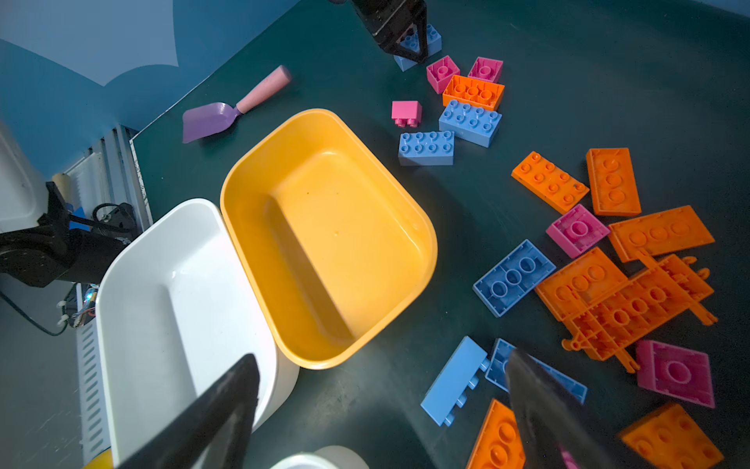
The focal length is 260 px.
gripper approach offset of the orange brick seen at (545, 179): 192 mm
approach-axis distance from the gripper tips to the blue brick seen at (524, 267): 131 mm
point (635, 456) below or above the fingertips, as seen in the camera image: Below
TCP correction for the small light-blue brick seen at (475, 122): Right by 117 mm / up by 41 mm
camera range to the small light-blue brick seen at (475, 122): 302 mm
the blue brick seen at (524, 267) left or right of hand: Right
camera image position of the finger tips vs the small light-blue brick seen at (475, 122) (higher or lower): Lower
